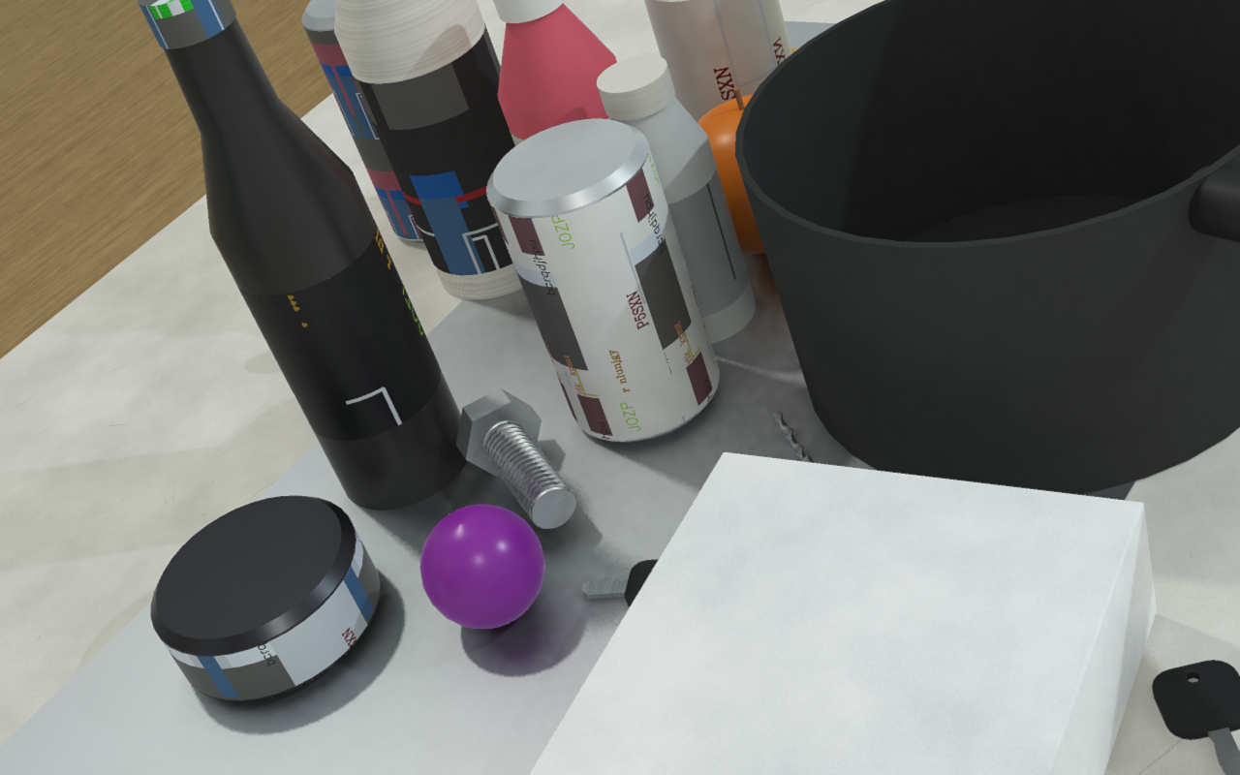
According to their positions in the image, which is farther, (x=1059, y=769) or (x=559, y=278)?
(x=559, y=278)

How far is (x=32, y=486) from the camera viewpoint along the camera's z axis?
776mm

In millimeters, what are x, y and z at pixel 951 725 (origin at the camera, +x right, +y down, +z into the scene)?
(93, 95, 448)

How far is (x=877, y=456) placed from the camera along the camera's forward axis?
607mm

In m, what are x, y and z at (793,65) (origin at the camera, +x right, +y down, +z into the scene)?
(0.070, -0.130, 0.647)

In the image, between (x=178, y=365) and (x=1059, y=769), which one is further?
(x=178, y=365)

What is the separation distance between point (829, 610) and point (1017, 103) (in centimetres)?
29.4

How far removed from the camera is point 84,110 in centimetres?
378.3

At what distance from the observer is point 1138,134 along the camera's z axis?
67.6 centimetres

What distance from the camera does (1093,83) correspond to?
673mm

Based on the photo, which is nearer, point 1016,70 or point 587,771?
point 587,771

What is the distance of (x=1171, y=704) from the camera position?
491mm

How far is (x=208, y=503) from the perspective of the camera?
2.373 ft

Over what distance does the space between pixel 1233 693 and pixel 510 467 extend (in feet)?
0.938

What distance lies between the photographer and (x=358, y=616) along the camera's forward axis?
2.017 feet

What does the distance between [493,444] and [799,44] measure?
0.366 metres

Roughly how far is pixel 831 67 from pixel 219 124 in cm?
24.9
